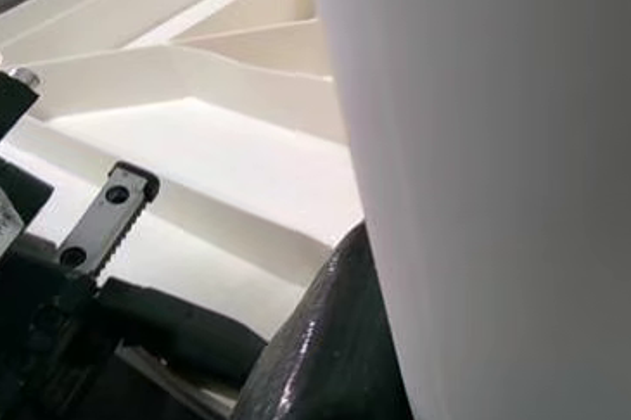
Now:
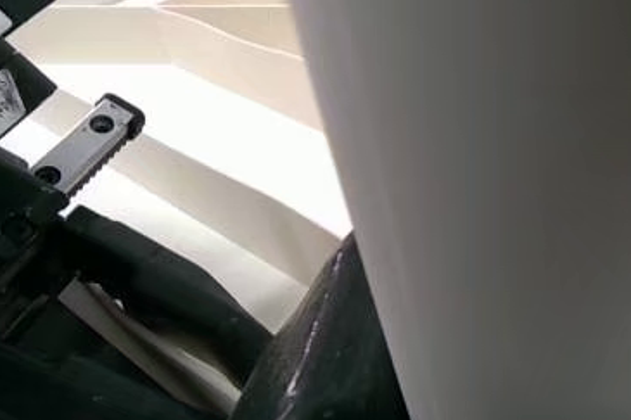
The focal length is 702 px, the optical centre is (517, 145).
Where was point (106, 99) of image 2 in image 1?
[118, 168]
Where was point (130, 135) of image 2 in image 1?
[148, 199]
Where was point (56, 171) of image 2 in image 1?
[80, 252]
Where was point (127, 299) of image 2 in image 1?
[171, 360]
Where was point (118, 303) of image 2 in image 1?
[164, 363]
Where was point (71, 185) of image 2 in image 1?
[95, 265]
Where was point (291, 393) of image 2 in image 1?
on the gripper
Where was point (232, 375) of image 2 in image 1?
out of view
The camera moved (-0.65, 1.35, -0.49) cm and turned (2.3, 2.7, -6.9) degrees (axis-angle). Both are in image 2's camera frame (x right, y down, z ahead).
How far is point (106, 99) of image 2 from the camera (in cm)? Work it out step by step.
In image 1: (118, 168)
Lens distortion: small
Without the rotation = (118, 168) rotated by (-2.3, -2.7, 6.9) degrees = (71, 146)
Disparity in y = 146 − 99 = 47 px
Pixels from centre = 146 − 145 = 1 px
Depth = (focal length × move down − pixels from centre × move ahead) ÷ disparity = (702 × 1.35 − 1 × (-0.49)) ÷ 47 = (947.7 − (-0.49)) ÷ 47 = 948.19 ÷ 47 = 20.2 cm
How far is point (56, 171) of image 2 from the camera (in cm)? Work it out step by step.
In image 1: (80, 252)
Lens distortion: small
Without the rotation = (80, 252) rotated by (-2.3, -2.7, 6.9) degrees = (18, 227)
Disparity in y = 227 − 171 = 56 px
Pixels from centre = 227 − 145 = 82 px
Depth = (focal length × move down − pixels from centre × move ahead) ÷ disparity = (702 × 1.35 − 82 × (-0.49)) ÷ 56 = (947.7 − (-40.18)) ÷ 56 = 987.88 ÷ 56 = 17.6 cm
